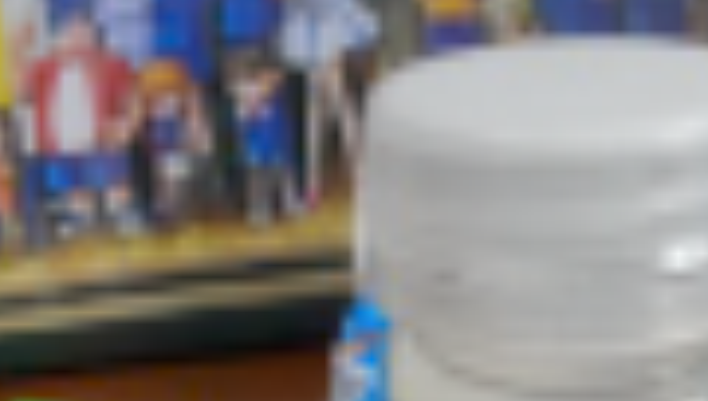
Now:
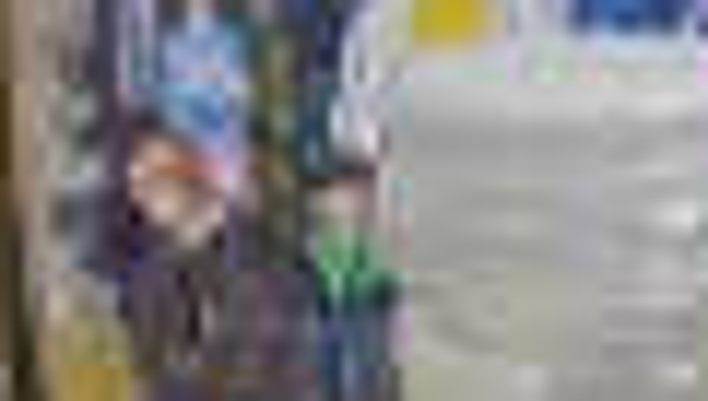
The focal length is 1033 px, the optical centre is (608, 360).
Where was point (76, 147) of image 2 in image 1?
out of view
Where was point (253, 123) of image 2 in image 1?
out of view
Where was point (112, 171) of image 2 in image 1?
out of view
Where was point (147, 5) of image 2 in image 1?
out of view
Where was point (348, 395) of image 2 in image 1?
out of view
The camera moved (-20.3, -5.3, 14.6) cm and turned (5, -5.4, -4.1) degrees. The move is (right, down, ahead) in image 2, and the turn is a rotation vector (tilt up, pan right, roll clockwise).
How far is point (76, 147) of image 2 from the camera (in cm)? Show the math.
In image 1: out of view, so can't triangulate
Depth by eye ≈ 30.6 cm
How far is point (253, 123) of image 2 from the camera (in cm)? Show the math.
In image 1: out of view, so can't triangulate
Depth by eye ≈ 30.6 cm
